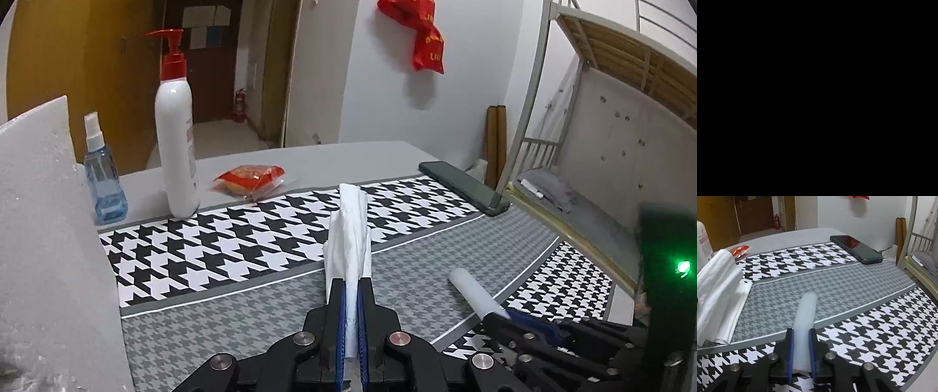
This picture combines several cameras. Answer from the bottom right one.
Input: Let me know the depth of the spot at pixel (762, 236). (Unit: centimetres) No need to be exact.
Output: 268 cm
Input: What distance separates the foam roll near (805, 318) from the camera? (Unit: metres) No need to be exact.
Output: 0.14 m
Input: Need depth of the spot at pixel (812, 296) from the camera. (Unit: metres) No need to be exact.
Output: 0.18 m
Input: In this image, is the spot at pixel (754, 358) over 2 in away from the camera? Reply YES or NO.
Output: YES
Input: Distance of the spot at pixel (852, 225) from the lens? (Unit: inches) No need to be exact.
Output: 51 in
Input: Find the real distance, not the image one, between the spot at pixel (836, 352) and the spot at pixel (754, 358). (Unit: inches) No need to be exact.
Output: 4 in
